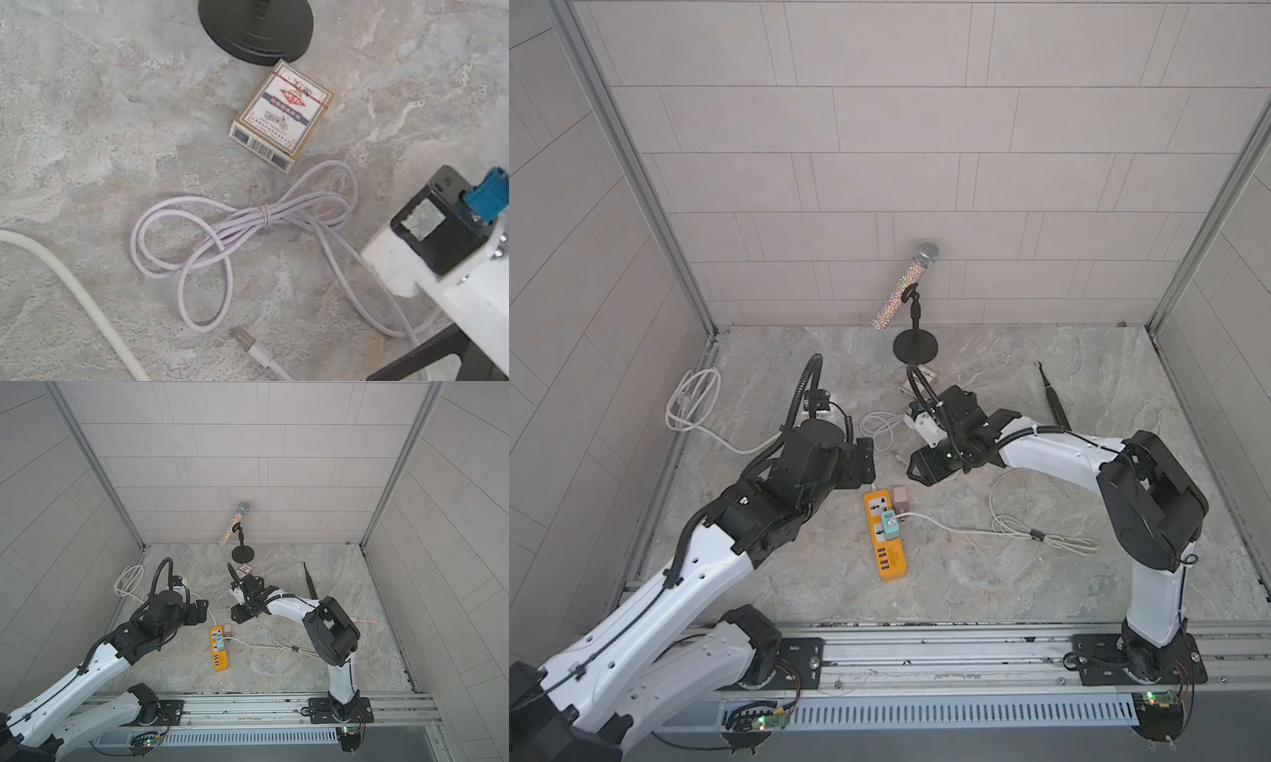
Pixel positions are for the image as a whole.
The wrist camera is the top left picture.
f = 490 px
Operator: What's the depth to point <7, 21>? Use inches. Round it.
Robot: Around 16 in
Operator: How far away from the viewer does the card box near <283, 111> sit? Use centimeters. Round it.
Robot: Around 41 cm
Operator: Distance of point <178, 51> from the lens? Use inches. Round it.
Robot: Around 17 in
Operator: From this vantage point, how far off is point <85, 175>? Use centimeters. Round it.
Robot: Around 35 cm
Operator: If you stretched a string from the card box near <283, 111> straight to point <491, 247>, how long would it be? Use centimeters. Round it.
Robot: Around 25 cm
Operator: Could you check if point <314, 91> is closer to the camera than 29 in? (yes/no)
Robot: Yes
